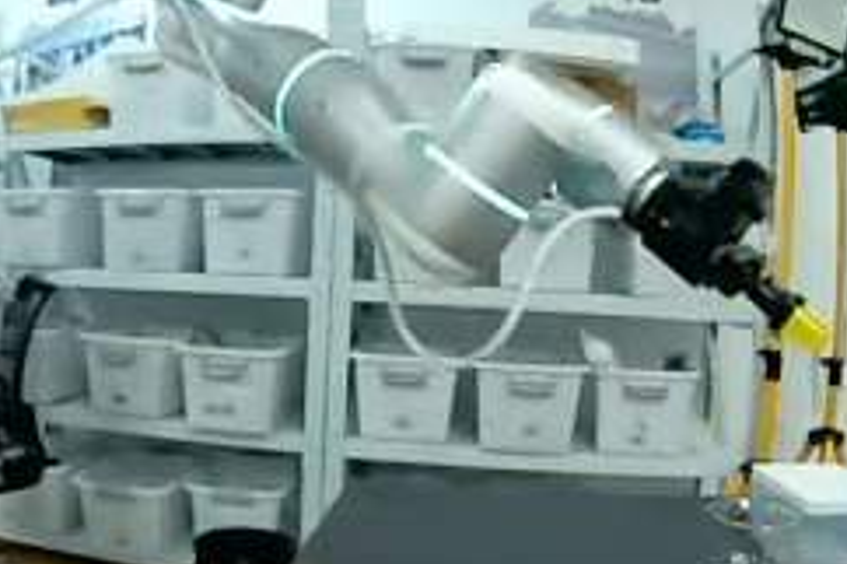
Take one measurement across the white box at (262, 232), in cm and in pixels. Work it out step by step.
True size ~ 28.4 cm
Opposite edges: (204, 232), (306, 232)
Size in pixels = 306 - 204 = 102 px
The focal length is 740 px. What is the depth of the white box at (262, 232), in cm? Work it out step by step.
Depth = focal length * true size / size in pixels = 740 * 28.4 / 102 = 206.0 cm
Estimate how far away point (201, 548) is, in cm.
189.3
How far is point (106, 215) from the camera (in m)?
2.05
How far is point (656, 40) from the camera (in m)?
2.22
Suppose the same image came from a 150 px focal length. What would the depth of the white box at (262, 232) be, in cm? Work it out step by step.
Depth = focal length * true size / size in pixels = 150 * 28.4 / 102 = 41.8 cm
